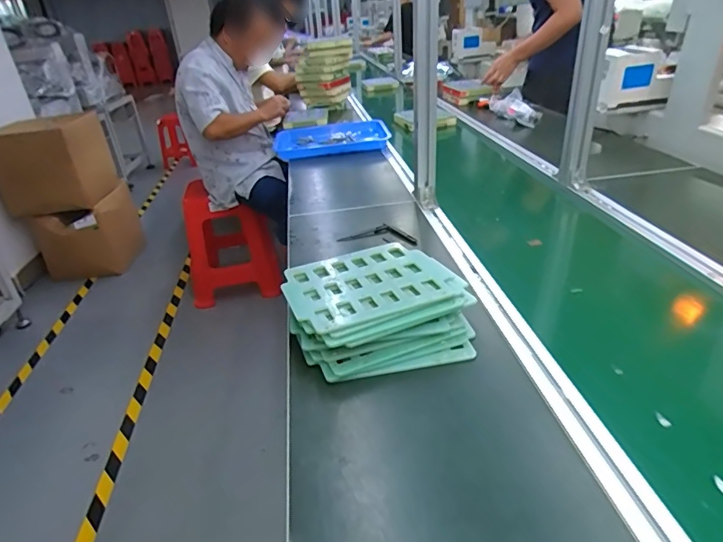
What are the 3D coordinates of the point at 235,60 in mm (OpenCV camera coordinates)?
(-483, -804, 1761)

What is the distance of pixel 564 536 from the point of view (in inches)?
16.44

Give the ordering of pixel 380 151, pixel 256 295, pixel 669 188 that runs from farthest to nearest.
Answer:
pixel 256 295 > pixel 380 151 > pixel 669 188

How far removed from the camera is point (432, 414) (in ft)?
1.783

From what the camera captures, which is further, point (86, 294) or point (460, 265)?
point (86, 294)

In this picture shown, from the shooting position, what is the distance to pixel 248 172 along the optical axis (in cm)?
180.9

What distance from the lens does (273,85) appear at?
2.310 metres

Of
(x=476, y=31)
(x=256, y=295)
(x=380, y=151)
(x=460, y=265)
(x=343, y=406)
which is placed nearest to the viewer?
(x=343, y=406)

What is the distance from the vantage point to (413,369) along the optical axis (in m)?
0.608

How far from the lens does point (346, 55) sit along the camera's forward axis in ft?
6.893

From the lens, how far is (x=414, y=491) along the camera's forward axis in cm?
45.8

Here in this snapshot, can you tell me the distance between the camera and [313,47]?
201.3cm

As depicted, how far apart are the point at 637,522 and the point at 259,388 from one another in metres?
1.343

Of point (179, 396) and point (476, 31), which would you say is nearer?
point (179, 396)

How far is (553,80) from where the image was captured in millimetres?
2035

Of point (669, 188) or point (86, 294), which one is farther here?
point (86, 294)

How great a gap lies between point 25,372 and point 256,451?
1140mm

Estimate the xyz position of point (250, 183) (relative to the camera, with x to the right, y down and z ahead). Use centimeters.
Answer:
(-43.9, -34.3, 181.7)

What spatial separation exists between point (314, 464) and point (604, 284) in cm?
138.9

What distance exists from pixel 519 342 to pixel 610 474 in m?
0.202

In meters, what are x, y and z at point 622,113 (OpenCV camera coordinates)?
(0.749, -0.455, 1.407)

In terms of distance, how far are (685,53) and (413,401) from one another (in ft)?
4.171

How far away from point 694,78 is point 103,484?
6.358 ft
